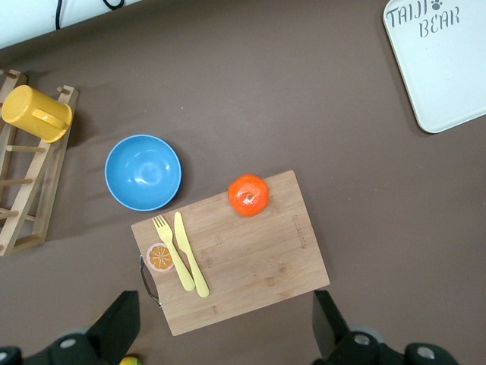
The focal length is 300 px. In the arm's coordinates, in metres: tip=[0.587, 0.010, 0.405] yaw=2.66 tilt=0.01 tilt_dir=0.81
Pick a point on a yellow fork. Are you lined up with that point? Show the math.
Yellow fork: pixel (172, 251)
Going straight down, the gripper lands at: (240, 202)
Gap right in the picture ≈ -0.132 m
Gap up in the picture ≈ -0.099 m
Picture right, in the arm's axes = (cos(yaw), sin(yaw)) = (cos(2.66), sin(2.66)) = (-0.886, 0.463)
Picture up, in the arm's axes = (-sin(yaw), cos(yaw)) = (-0.463, -0.886)
Move = gap right * picture right + gap up * picture up = -0.132 * (-0.886, 0.463) + (-0.099) * (-0.463, -0.886) = (0.163, 0.027) m
Goal = tip + move = (0.587, 0.010) + (0.163, 0.027) = (0.750, 0.037) m
Distance to move = sqrt(0.163^2 + 0.027^2) = 0.165 m
Lined up (within 0.02 m)? 0.165 >= 0.02, so no
